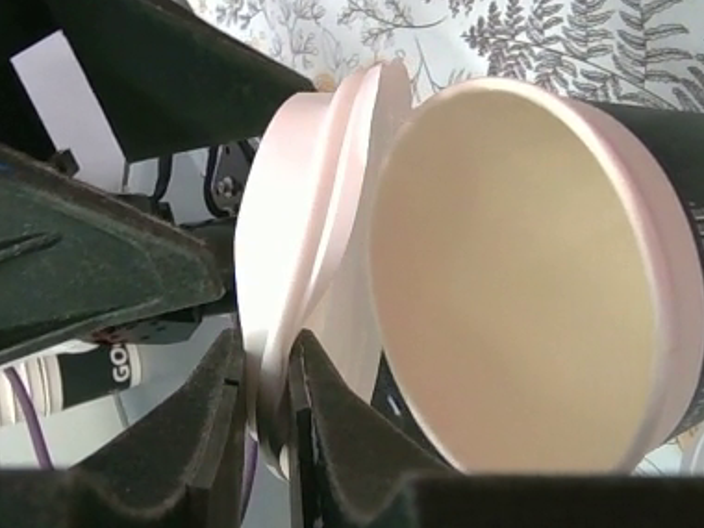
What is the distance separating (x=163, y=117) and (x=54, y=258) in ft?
0.330

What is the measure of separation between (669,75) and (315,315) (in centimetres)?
16.3

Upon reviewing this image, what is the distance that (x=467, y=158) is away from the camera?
6.78 inches

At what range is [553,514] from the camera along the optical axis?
0.112ft

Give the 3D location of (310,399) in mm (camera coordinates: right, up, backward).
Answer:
(-6, -20, -106)

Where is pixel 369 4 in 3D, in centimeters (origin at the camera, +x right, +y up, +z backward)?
(0.8, 12.9, -36.3)

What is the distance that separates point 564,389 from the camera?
174mm

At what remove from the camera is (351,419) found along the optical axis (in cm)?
9.6

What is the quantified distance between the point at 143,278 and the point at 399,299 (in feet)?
0.219

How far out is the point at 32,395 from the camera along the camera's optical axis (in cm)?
74.0

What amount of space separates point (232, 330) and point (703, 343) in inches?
3.41

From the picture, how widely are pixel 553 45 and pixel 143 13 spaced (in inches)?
5.83

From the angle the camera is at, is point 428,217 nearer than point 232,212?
Yes

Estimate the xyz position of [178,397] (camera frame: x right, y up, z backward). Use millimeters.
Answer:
(-24, -19, -101)

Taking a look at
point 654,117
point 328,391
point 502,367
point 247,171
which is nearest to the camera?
point 328,391

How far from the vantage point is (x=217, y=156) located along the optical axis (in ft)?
1.702

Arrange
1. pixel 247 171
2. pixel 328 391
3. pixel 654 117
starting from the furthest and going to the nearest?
pixel 247 171, pixel 654 117, pixel 328 391

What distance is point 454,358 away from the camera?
0.615 feet

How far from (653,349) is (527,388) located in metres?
0.053

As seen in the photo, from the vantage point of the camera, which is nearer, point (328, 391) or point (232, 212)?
point (328, 391)

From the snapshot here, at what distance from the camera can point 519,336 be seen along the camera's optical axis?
18.5 cm

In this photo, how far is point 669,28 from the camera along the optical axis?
235 millimetres

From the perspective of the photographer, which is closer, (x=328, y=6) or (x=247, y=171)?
(x=328, y=6)
